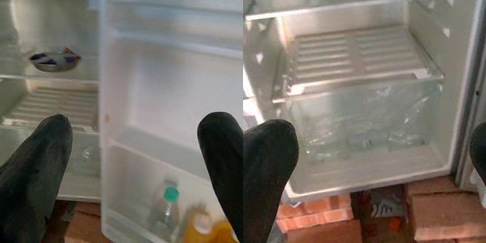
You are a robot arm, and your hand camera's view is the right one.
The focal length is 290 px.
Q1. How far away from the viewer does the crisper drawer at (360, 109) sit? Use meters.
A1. 0.666 m

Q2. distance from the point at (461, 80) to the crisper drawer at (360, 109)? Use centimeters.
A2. 23.4 cm

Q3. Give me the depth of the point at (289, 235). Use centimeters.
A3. 77.8 cm

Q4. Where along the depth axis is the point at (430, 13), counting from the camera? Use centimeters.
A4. 62.6 cm

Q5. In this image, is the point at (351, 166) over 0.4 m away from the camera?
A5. yep

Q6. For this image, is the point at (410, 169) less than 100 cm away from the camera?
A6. yep

